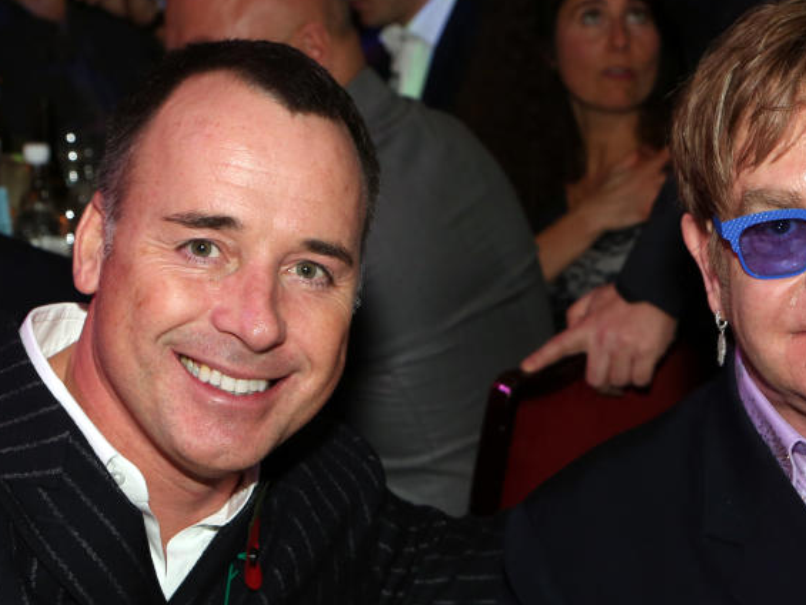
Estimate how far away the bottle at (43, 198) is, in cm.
405.5
